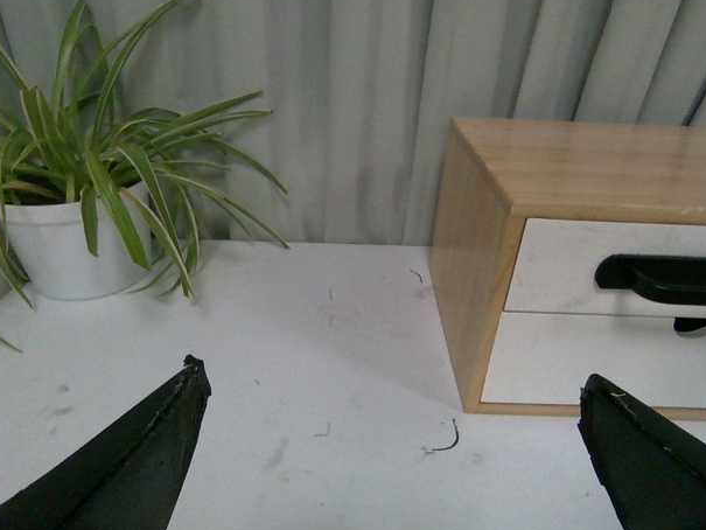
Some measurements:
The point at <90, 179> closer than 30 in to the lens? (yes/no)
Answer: Yes.
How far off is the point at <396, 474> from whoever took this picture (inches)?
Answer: 14.7 in.
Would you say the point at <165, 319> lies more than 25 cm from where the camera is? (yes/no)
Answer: Yes.
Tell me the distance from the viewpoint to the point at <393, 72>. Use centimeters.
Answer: 57.5 cm.
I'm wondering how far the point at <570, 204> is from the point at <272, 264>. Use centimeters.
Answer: 42.3 cm.
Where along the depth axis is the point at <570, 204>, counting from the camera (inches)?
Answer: 12.8 in.
